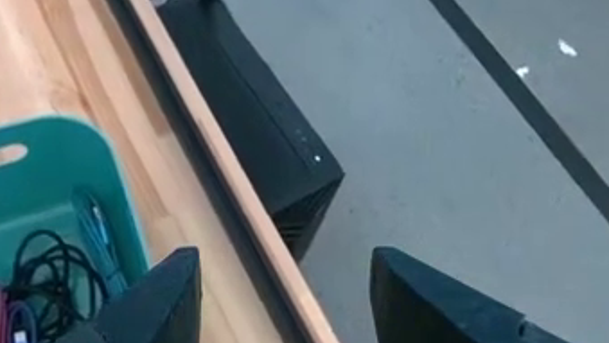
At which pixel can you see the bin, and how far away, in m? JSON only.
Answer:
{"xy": [2, 264], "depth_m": 0.476}

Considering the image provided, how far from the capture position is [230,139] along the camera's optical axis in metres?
0.948

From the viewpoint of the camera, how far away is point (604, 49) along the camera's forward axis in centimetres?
179.4

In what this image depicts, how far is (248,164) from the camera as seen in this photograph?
36.71 inches

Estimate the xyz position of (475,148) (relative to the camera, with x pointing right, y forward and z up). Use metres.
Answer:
(0.440, 1.584, 0.062)

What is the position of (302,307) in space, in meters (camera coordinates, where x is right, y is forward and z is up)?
(-0.003, 0.497, -0.115)

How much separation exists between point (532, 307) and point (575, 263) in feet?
0.559

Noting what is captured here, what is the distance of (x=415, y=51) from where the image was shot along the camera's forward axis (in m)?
1.692

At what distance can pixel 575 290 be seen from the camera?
1.453 m

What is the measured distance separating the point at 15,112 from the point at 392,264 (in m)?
0.537

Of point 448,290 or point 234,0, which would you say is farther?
point 234,0

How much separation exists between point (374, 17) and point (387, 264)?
5.586 ft

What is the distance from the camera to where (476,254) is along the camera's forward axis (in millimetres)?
1454

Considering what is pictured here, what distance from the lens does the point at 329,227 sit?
4.697 feet

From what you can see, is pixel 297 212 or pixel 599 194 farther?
pixel 599 194

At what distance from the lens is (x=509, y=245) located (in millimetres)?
1478

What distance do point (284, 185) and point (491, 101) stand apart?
92.9cm
